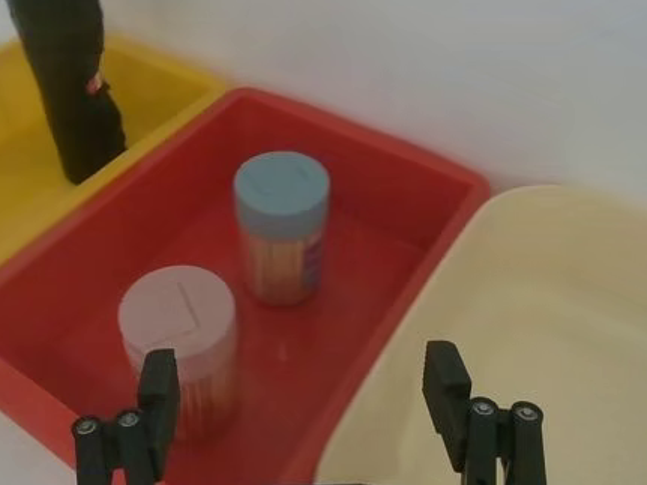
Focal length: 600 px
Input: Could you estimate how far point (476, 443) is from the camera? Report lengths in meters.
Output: It's roughly 0.143 meters from the lens.
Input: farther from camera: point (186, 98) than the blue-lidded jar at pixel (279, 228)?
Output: Yes.
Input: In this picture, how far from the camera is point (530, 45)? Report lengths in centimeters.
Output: Estimated at 30.3 centimeters.
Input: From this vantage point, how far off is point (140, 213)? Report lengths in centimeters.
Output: Looks like 34.0 centimeters.
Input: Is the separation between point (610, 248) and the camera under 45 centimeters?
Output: Yes.
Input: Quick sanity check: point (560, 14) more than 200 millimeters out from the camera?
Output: Yes.
